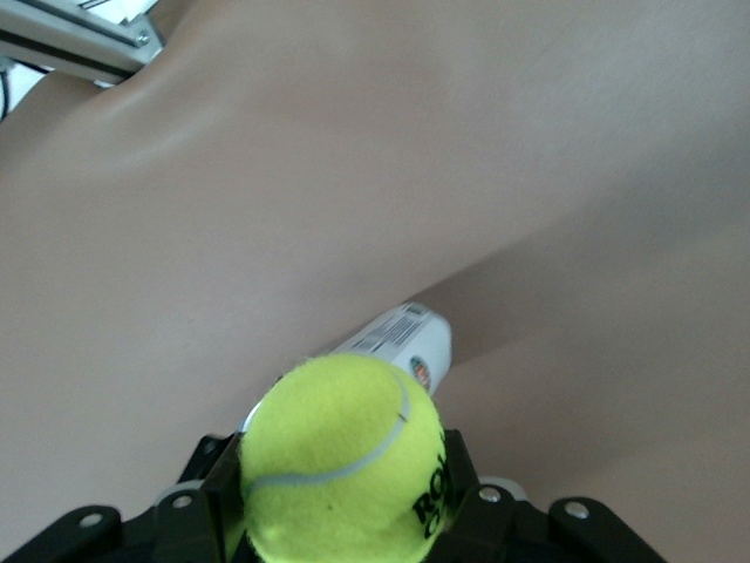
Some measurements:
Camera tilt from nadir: 18 deg
